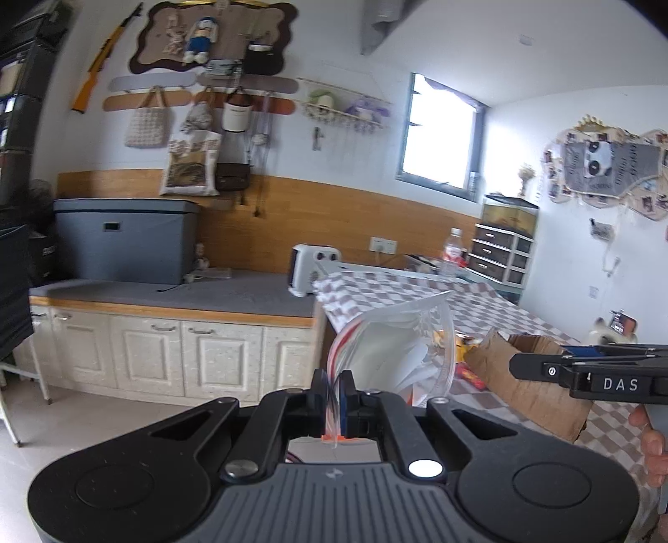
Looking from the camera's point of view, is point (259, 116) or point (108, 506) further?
point (259, 116)

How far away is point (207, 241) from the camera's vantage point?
158.3 cm

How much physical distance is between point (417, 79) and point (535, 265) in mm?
1386

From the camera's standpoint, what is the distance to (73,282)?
107.2cm

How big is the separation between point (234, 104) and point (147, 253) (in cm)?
88.4

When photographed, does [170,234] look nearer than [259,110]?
Yes

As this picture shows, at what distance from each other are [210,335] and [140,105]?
1352 mm

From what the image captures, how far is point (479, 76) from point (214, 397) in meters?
2.304

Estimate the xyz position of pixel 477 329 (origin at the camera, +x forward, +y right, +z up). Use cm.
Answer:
(68.4, 34.0, -5.6)

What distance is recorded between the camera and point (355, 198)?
5.654 feet

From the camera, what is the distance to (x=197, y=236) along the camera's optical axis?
1560 mm

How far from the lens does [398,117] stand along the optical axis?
1.624m

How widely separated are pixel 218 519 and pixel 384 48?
197.7 cm

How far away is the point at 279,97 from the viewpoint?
4.671 feet

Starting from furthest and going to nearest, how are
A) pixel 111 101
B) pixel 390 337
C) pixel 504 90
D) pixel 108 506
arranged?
pixel 504 90 > pixel 111 101 > pixel 390 337 > pixel 108 506

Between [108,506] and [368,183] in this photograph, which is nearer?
[108,506]

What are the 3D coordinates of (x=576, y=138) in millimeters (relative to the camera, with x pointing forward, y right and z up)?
(1087, 1277, 877)

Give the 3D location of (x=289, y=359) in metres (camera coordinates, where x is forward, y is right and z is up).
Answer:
(1.313, -0.192, -0.230)

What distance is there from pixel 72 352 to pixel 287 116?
1.629m

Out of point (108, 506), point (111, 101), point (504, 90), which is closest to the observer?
point (108, 506)

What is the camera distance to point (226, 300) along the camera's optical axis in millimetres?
1222

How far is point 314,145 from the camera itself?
156.8cm

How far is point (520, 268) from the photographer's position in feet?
4.884
